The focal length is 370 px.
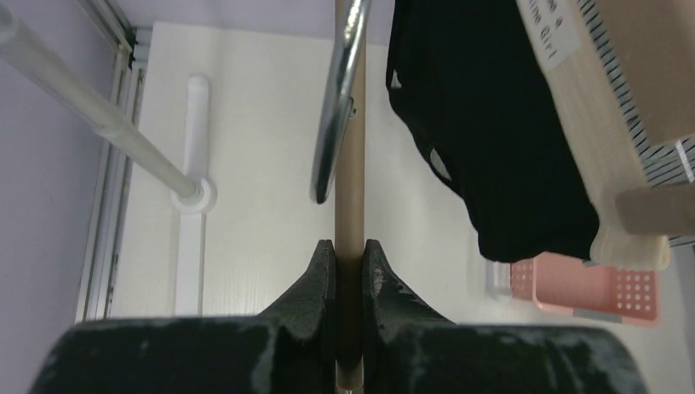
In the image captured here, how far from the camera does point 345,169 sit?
0.115m

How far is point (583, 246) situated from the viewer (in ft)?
0.630

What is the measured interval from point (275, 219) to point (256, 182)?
6.3 cm

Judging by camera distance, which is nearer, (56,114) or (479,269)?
(56,114)

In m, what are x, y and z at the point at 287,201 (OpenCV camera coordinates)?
(-0.091, 0.007, 0.565)

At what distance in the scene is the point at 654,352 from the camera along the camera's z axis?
600 millimetres

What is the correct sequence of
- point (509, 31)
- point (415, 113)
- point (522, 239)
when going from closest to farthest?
1. point (509, 31)
2. point (522, 239)
3. point (415, 113)

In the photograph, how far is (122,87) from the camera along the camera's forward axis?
0.601 metres

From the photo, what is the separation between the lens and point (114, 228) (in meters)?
0.539

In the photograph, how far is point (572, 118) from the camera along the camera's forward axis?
18.9 centimetres

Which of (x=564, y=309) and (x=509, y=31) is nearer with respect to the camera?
(x=509, y=31)

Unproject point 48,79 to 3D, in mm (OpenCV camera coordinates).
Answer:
(-181, -71, 225)

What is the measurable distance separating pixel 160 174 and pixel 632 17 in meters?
0.415

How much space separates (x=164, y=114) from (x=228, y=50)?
147 mm

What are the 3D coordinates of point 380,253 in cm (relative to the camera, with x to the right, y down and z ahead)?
(1.1, 1.8, 12.0)

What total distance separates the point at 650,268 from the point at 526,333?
6.96 inches

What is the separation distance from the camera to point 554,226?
0.217m

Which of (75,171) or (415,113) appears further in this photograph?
(75,171)

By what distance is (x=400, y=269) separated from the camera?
56.8 cm

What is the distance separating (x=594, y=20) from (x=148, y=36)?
64.5 centimetres

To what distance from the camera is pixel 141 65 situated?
598 mm

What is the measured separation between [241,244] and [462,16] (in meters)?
0.422

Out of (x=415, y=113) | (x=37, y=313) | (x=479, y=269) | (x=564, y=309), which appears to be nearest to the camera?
(x=415, y=113)
